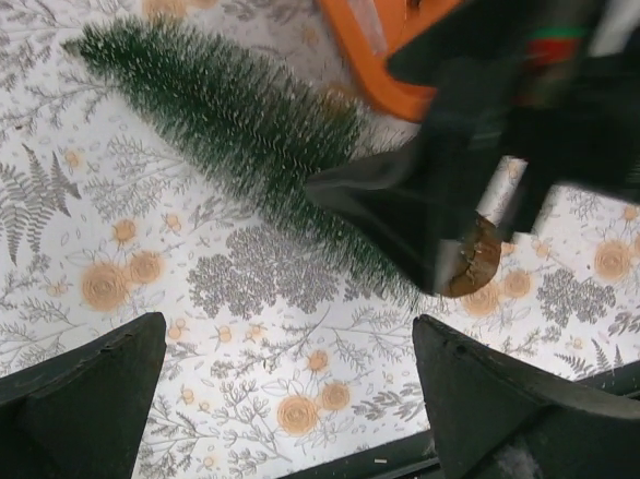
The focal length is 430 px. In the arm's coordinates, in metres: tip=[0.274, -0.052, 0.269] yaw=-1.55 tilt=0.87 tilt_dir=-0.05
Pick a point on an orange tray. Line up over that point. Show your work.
Orange tray: at (383, 26)
Spot straight below the gripper: (268, 285)
Error right in the image ≈ 0.106 m
Error up in the image ≈ 0.248 m
Image right, in the arm's axes = (cos(yaw), sin(yaw)) = (cos(-1.55), sin(-1.55)) = (0.021, -1.000)
Image up, in the arm's axes = (-sin(yaw), cos(yaw)) = (1.000, 0.021)
Move = error right * image right + error up * image up = 0.106 * (0.021, -1.000) + 0.248 * (1.000, 0.021) = (0.250, -0.101) m
New position = tip + move = (0.274, -0.052) + (0.250, -0.101) = (0.524, -0.153) m
Distance to move = sqrt(0.250^2 + (-0.101)^2) = 0.270 m
Lined up already (within 0.02 m)? 0.270 >= 0.02, so no
